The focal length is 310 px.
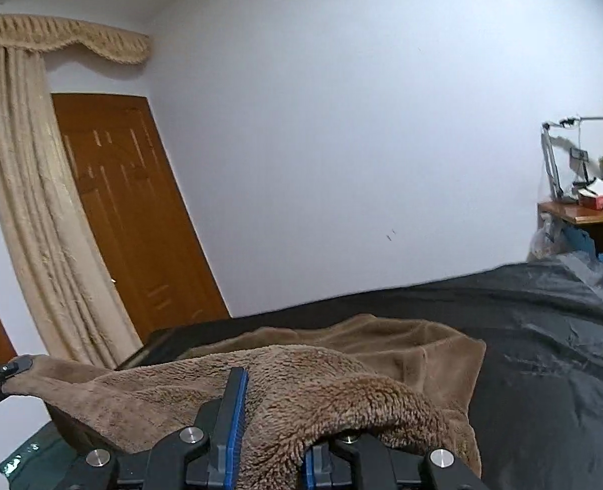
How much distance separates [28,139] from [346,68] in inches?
62.08

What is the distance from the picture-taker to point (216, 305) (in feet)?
6.572

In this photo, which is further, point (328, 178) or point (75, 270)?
point (328, 178)

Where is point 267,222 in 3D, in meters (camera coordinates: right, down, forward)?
(-0.199, -0.137, 1.872)

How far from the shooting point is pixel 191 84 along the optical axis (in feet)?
5.565

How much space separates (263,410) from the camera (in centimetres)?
8.5

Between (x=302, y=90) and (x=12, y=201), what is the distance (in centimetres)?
150.9

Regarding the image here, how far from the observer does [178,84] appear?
1713mm

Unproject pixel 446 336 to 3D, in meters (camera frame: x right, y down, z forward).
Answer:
(0.193, 0.112, 0.364)

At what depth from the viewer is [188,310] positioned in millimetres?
1743

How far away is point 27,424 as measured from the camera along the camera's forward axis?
26.35 inches

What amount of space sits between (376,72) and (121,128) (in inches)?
56.70

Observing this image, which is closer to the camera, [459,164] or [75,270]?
[75,270]

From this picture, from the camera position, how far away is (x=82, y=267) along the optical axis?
0.998 meters

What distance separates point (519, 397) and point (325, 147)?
1.604 m

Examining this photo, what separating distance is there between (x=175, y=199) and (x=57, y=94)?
996 mm

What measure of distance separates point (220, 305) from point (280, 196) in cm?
85.2

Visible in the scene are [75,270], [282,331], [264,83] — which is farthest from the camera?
[264,83]

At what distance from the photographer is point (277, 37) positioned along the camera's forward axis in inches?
60.18

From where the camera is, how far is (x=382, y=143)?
161.9cm

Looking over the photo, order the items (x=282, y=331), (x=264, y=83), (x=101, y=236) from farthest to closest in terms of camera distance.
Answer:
(x=264, y=83) → (x=101, y=236) → (x=282, y=331)

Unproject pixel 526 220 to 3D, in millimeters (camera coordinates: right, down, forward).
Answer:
(1308, -201, 1466)
